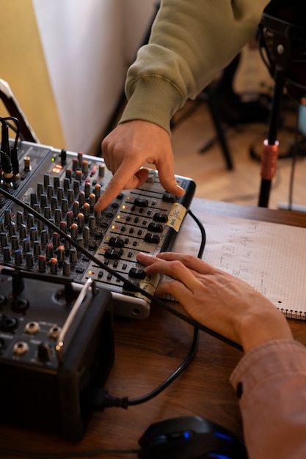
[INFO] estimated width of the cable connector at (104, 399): 2.3 cm
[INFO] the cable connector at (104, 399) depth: 81.6 cm
